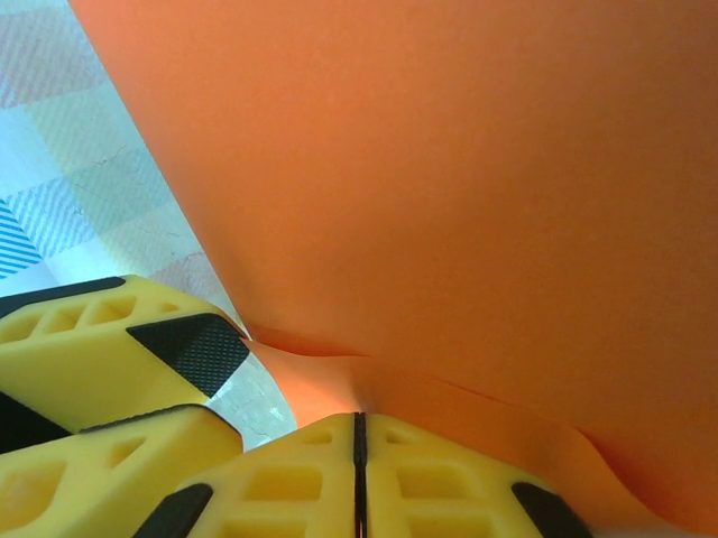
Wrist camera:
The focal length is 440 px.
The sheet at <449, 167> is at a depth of 0.05 m.
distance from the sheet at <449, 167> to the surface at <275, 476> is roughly 0.05 m
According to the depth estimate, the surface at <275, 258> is 0.08 m from the camera.
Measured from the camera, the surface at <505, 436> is 0.06 m away.
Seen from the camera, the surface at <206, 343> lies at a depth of 0.10 m.
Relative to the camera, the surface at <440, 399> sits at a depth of 0.07 m.
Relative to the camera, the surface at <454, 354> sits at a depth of 0.06 m.
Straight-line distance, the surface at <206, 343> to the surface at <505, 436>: 0.07 m.
